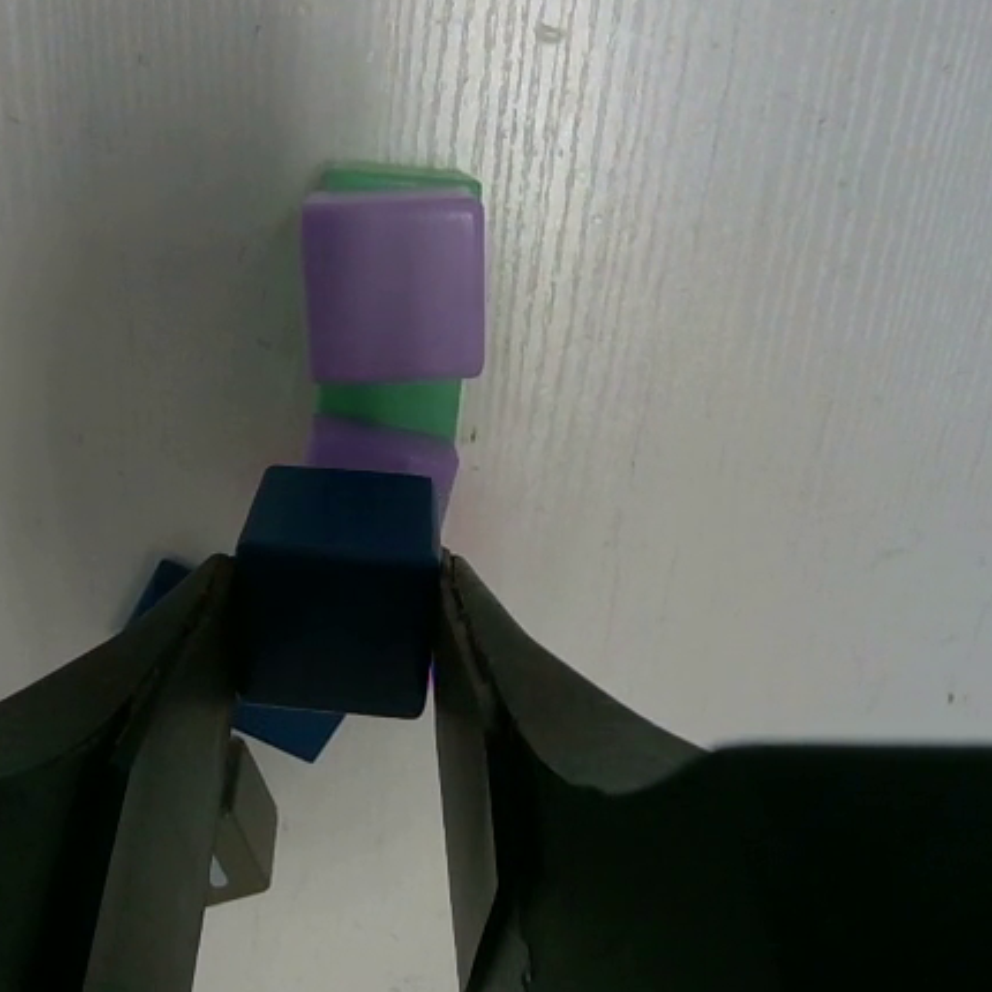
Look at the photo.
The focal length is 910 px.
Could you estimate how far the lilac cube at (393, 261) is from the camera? 14.5 cm
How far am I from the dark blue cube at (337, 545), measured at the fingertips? 2.0 cm
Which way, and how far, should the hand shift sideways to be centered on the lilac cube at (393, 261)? 0.9 cm right
